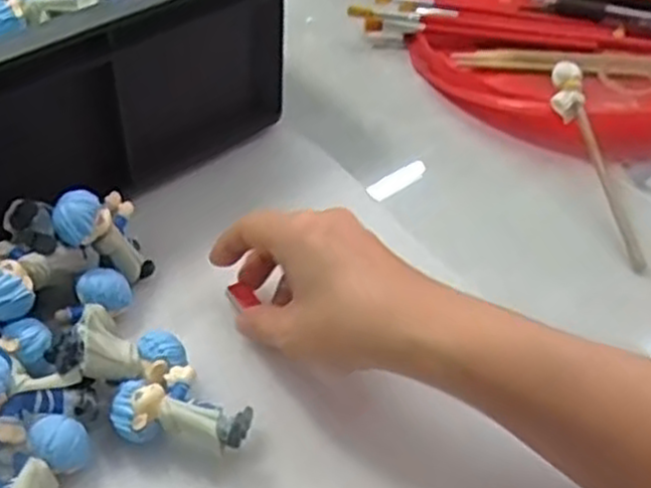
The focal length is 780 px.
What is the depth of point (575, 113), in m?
0.455
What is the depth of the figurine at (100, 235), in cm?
40.8
